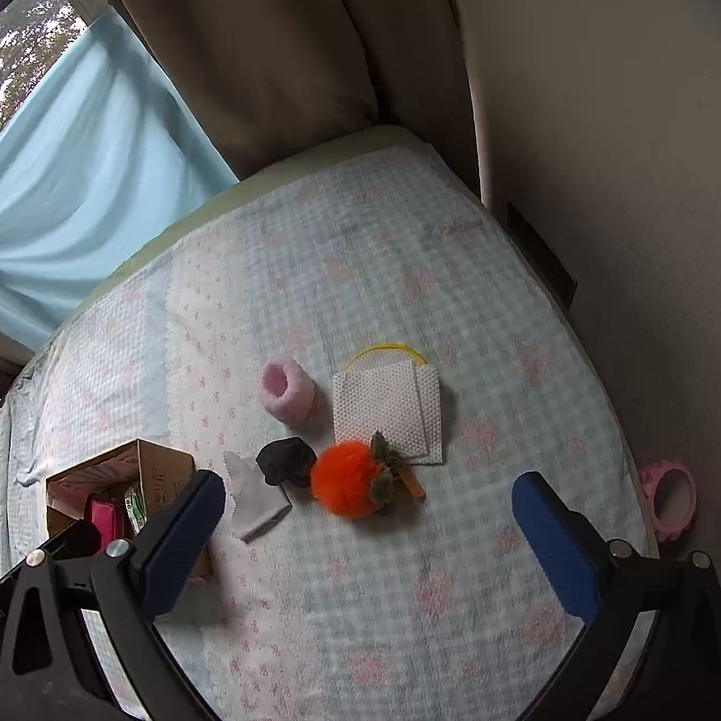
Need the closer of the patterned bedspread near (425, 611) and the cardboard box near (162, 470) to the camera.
patterned bedspread

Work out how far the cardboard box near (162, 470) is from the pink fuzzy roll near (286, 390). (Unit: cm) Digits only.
19.0

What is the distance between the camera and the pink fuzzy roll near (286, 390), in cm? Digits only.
35.0

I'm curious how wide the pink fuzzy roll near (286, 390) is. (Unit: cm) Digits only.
7.3

